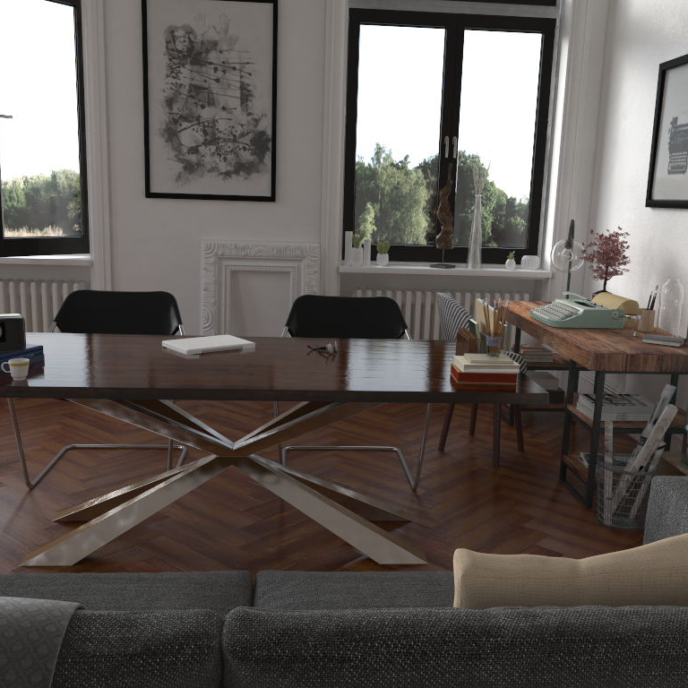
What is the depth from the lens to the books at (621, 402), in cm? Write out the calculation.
Opposite edges: (578, 402), (653, 403)
Actual size parallel to the image plane: about 36.0 cm
Size in pixels = sqrt((653 - 578)^2 + (403 - 402)^2) = 75 px
Focal length: about 790 px
Depth = focal length * actual size / size in pixels = 790 * 36.0 / 75 = 379.2 cm
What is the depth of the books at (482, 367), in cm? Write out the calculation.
Opposite edges: (452, 362), (519, 365)
Actual size parallel to the image plane: about 24.3 cm
Size in pixels = sqrt((519 - 452)^2 + (365 - 362)^2) = 67 px
Depth = focal length * actual size / size in pixels = 790 * 24.3 / 67 = 286.5 cm
